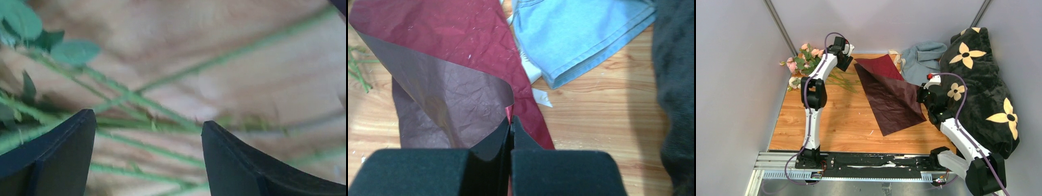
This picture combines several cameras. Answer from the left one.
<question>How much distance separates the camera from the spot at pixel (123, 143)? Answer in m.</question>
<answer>0.246 m</answer>
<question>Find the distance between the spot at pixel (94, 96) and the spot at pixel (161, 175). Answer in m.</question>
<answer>0.087 m</answer>
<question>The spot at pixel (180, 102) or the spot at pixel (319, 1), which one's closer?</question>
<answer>The spot at pixel (319, 1)</answer>
